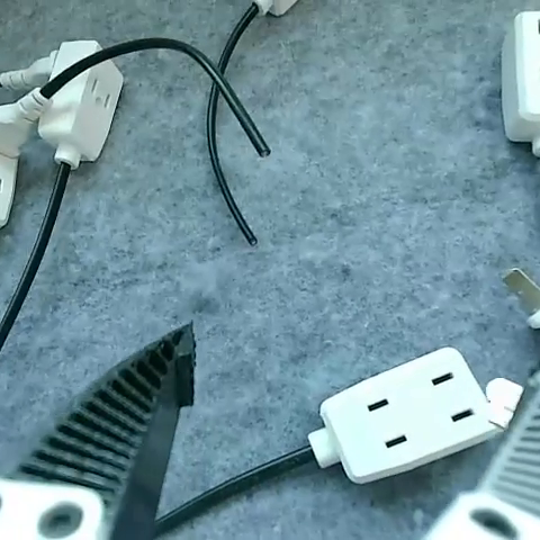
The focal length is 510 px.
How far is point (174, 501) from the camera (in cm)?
17.8
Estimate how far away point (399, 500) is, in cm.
16.7
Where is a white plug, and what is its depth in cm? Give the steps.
Position in the image: (422, 411)
Opposite edges: (314, 454), (479, 388)
Size in pixels = √((479 − 314)² + (454 − 388)²) = 178 px
Actual size ≈ 5.6 cm
Distance from the camera = focal length × actual size / size in pixels = 510 × 5.6 / 178 = 16.0 cm
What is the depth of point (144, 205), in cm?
21.7
